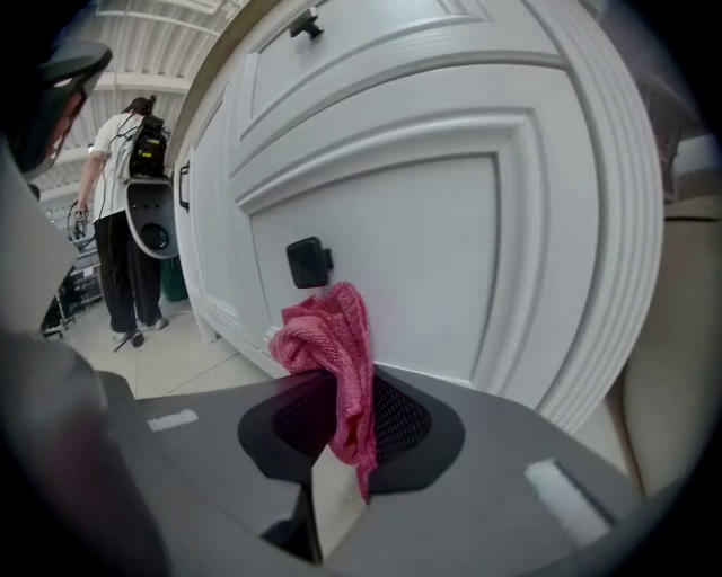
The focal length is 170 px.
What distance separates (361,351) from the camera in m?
0.089

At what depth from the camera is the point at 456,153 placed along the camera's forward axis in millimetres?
62

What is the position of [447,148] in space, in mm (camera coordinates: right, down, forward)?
(41, -65, 63)

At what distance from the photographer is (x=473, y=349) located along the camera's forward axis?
8.4cm

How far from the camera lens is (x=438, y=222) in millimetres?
78

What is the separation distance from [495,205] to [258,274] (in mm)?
206

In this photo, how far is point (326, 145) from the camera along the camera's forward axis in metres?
0.088

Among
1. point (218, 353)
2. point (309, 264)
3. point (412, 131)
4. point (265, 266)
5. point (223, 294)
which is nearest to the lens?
point (412, 131)

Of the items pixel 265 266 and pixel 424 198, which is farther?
pixel 265 266

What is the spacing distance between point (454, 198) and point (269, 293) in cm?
18.3

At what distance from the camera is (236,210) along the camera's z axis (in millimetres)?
162

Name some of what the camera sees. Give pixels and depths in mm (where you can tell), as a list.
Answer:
- pink cloth (335, 355): 84 mm
- drawer panel (429, 259): 85 mm
- person (119, 225)

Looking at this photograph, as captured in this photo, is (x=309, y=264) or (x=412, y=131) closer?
(x=412, y=131)

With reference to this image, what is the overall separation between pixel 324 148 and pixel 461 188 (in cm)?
8.5

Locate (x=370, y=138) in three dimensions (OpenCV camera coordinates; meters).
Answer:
(0.005, -0.081, 0.076)

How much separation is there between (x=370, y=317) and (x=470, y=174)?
0.100 m

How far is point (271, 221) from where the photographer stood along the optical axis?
0.457 ft

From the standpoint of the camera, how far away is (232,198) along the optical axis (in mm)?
160
